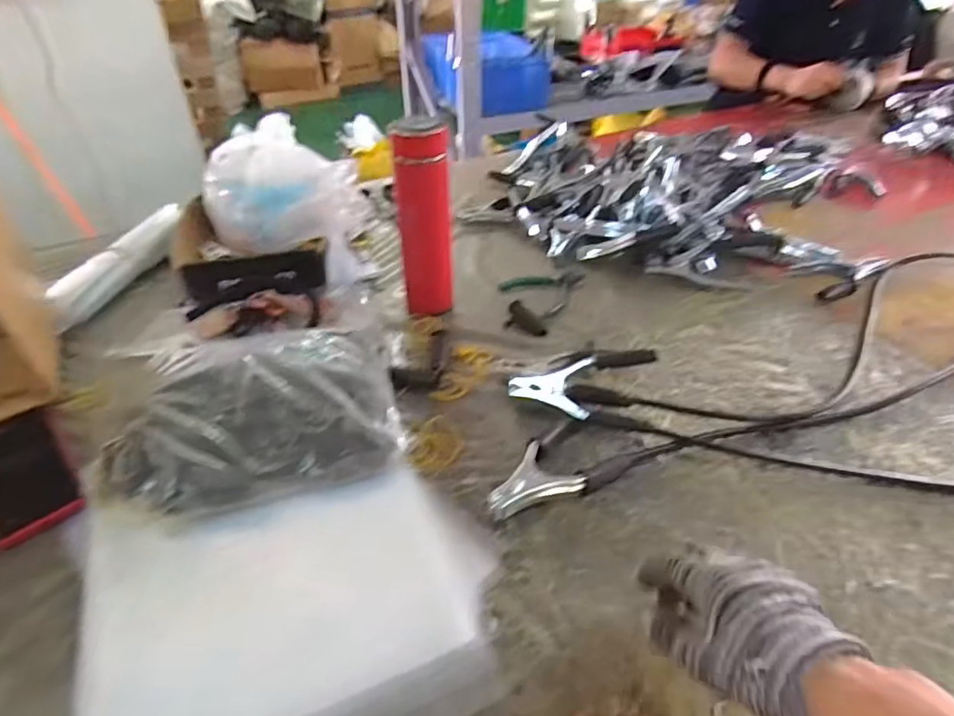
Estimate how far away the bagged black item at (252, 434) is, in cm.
53.5
